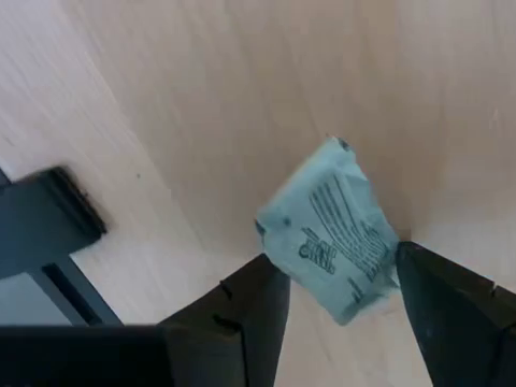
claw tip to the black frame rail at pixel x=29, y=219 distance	3.6in
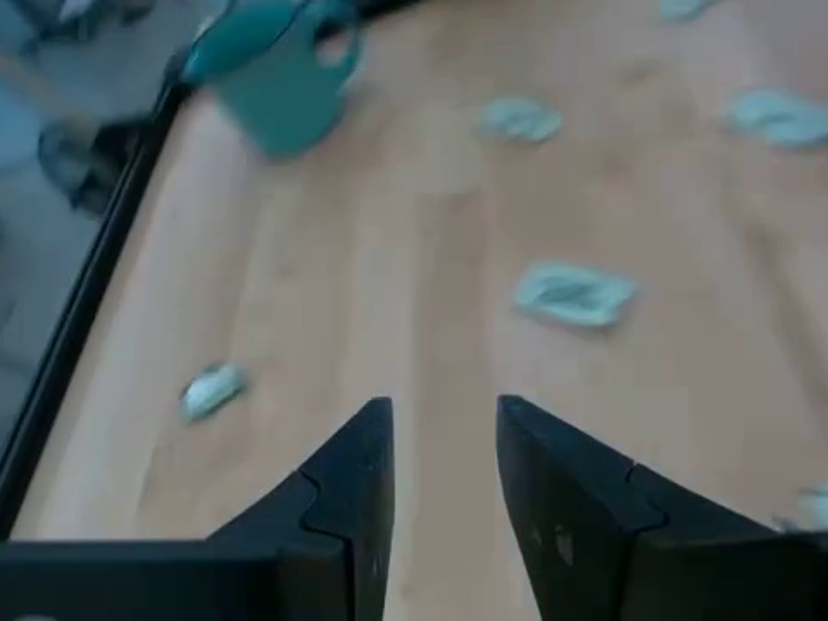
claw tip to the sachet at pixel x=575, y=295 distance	8.8in
